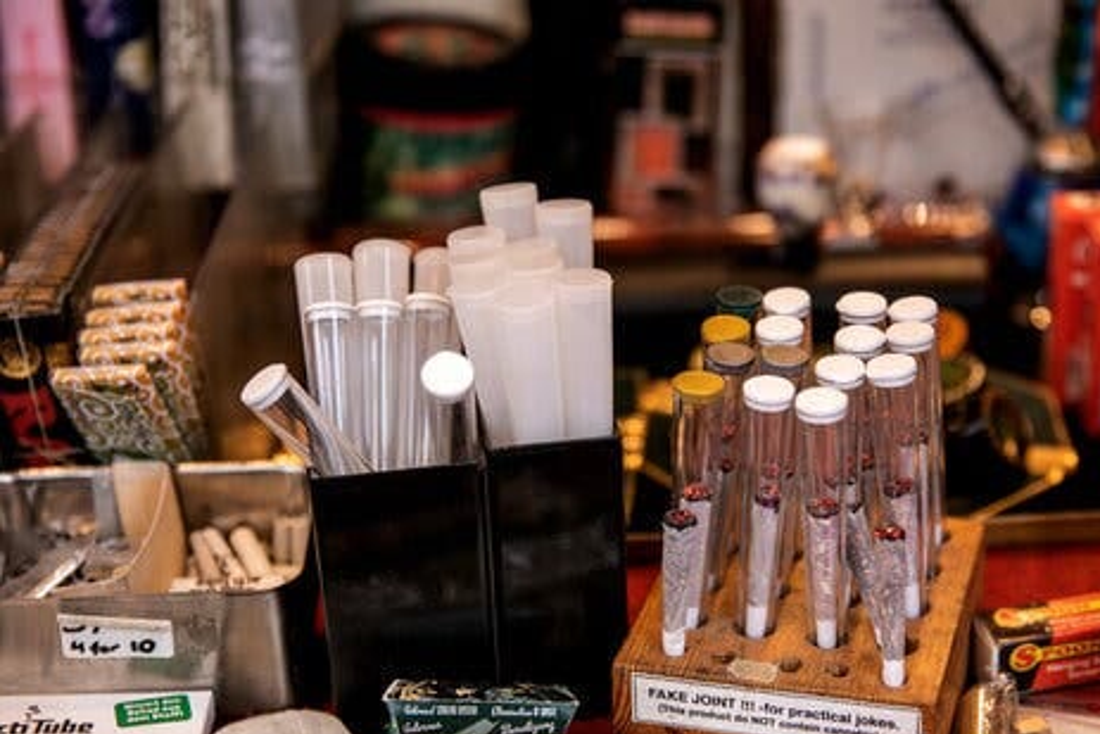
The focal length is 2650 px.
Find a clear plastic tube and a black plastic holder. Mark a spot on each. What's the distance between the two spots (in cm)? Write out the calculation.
Clear plastic tube: at (899, 462), depth ≈ 83.5 cm
Black plastic holder: at (473, 576), depth ≈ 82.4 cm
Gap in the image plane ≈ 13.8 cm
Depth gap = 83.5 - 82.4 = 1.1 cm
Total distance = sqrt(gap in the image plane^2 + depth gap^2) = sqrt(13.8^2 + 1.1^2) = 13.8 cm
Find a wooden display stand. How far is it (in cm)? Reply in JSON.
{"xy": [804, 687], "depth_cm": 81.2}
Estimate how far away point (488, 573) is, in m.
0.828
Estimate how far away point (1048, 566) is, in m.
0.956
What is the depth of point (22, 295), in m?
0.891
